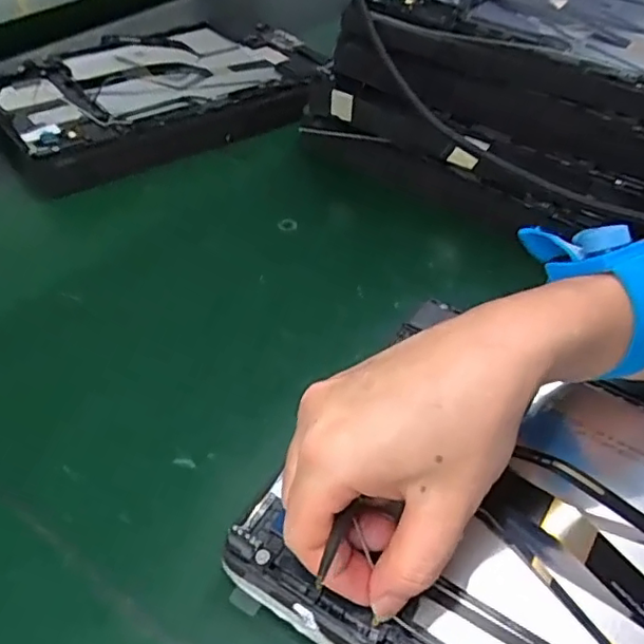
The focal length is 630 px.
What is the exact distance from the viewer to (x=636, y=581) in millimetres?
206

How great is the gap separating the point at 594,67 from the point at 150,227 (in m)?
0.266

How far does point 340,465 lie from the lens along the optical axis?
0.177m

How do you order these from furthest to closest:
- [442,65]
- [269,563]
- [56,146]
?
[56,146] → [442,65] → [269,563]

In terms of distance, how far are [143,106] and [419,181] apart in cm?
20.4

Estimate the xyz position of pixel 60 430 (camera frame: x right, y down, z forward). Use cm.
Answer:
(-13.0, 5.4, 32.6)

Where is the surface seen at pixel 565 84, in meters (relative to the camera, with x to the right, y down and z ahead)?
(0.128, -0.124, 0.322)

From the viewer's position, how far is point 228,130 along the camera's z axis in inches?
18.00

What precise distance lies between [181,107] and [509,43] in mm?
231

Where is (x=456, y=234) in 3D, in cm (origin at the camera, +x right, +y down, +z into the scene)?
(8.5, -5.5, 39.0)

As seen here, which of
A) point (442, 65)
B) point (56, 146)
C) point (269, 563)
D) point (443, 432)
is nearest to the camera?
point (443, 432)

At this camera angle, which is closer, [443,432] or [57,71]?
[443,432]

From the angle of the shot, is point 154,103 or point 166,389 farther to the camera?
point 154,103

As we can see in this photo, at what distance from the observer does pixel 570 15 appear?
0.361 m

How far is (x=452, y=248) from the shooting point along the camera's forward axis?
38.4 centimetres

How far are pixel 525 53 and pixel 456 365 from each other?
22.5cm

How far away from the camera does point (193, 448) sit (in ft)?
1.085

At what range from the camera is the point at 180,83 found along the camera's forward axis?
18.57 inches

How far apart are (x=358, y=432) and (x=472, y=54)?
0.832ft

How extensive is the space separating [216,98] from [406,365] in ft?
1.105

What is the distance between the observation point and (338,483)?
178 mm

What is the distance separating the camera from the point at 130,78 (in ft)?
1.531

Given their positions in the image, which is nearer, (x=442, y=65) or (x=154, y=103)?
(x=442, y=65)
